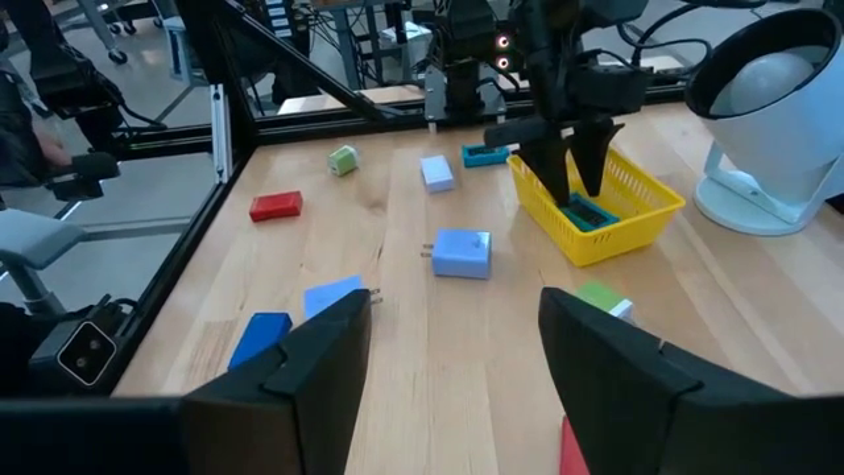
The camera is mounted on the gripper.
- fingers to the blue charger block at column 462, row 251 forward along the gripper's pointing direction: 29 cm.
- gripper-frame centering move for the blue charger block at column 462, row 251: 3 cm to the right, 11 cm down.
